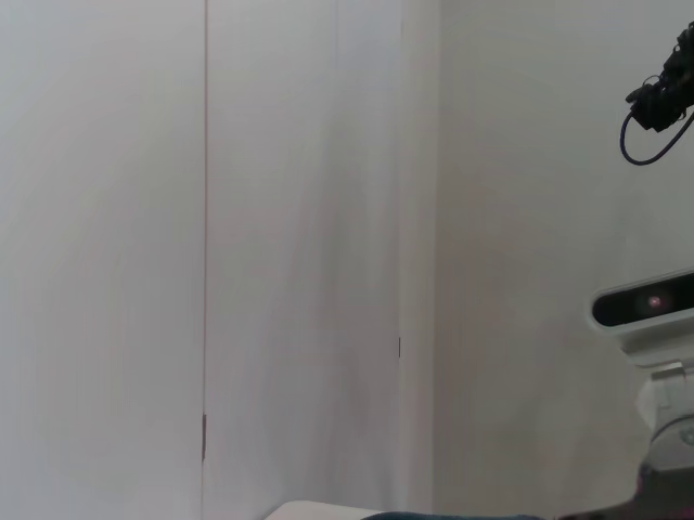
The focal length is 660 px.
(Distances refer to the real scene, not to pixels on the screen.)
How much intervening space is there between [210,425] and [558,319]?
113.5 centimetres

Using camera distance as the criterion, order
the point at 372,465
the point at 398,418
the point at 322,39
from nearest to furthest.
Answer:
the point at 322,39
the point at 372,465
the point at 398,418

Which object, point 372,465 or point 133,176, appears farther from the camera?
point 372,465

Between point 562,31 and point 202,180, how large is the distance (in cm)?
126.0

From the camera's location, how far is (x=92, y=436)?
489 millimetres

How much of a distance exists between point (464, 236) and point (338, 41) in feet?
2.675

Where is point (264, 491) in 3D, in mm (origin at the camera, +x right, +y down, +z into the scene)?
(-88, 265, 770)

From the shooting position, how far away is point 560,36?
62.50 inches

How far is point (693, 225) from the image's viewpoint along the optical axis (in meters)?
1.481

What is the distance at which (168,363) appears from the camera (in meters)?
0.576

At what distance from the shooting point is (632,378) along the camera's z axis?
4.997 ft

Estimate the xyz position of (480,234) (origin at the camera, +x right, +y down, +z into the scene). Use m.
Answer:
(0.353, -0.071, 1.654)

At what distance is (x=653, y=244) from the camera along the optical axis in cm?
151.0

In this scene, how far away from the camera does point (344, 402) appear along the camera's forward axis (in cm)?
102.9

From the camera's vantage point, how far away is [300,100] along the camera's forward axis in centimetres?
83.3

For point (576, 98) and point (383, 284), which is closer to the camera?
point (383, 284)

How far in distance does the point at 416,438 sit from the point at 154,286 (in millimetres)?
1094

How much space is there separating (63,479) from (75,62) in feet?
0.950

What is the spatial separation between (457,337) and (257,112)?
1.086 m

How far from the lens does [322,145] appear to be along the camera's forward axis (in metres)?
0.911

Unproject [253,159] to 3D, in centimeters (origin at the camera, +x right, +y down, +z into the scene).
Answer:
(-9.4, -11.2, 71.5)

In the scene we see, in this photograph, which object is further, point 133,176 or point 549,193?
point 549,193

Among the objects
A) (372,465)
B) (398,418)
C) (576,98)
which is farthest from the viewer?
(576,98)
